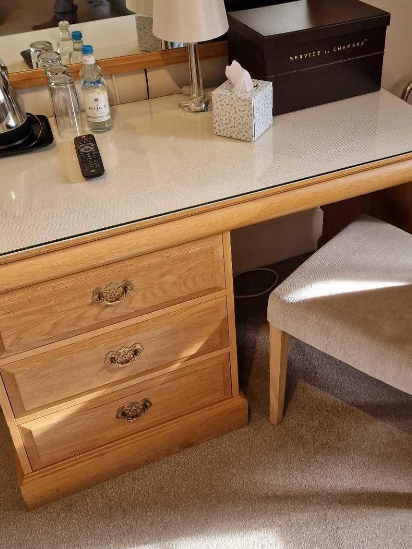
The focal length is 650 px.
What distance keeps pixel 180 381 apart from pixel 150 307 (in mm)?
258

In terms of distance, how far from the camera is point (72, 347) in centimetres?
139

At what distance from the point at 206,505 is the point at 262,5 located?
4.08ft

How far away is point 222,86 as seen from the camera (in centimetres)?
143

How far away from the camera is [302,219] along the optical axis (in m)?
2.16

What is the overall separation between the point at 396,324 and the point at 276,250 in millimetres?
837

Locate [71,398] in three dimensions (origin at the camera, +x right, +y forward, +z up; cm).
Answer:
(-29, 148, -27)

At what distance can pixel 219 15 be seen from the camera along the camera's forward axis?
4.57 feet

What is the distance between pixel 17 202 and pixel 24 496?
71 centimetres

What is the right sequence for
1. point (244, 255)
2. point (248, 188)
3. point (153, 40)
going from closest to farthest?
1. point (248, 188)
2. point (153, 40)
3. point (244, 255)

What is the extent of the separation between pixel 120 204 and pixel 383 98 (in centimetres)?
78

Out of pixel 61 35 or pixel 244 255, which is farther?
pixel 244 255

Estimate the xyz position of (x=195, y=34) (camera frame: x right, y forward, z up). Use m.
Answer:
(-0.02, 1.37, 0.52)

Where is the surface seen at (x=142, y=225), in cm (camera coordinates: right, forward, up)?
(-12, 126, 10)

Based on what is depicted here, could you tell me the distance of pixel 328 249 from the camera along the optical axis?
1603 mm

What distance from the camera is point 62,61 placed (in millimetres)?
1523

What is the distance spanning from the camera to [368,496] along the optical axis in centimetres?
160

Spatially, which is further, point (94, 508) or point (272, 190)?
point (94, 508)

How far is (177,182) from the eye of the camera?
1342 millimetres

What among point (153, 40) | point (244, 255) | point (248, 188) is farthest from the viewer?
point (244, 255)

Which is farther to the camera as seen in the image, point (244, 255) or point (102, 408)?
point (244, 255)

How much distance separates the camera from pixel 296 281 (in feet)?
5.00

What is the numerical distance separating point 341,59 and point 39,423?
1.09 metres
